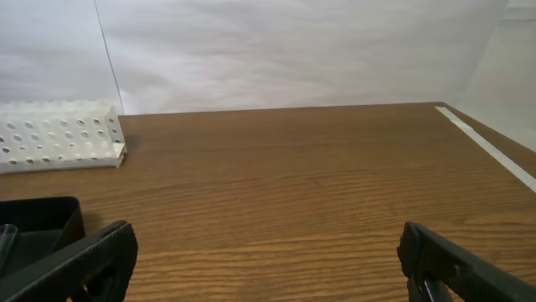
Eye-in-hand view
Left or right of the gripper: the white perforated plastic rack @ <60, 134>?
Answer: left
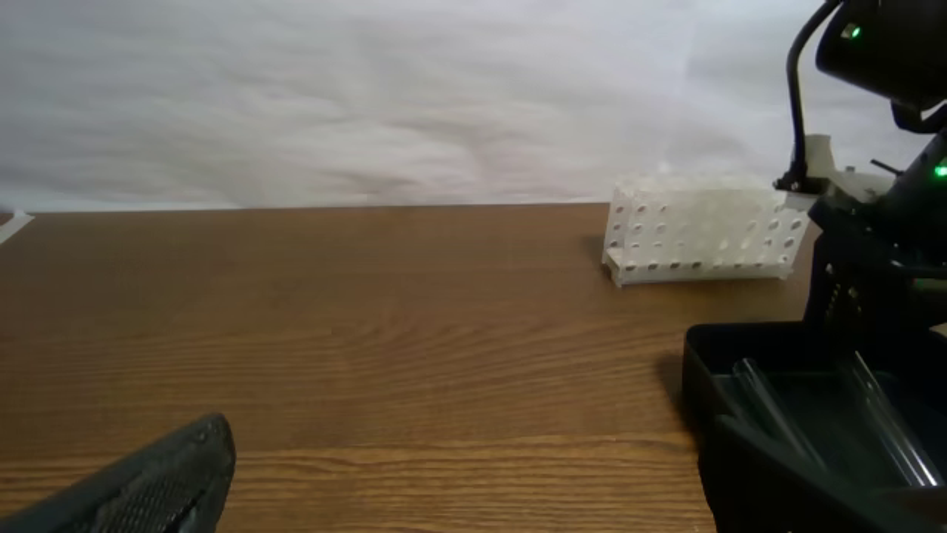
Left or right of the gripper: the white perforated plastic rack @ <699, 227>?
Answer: right
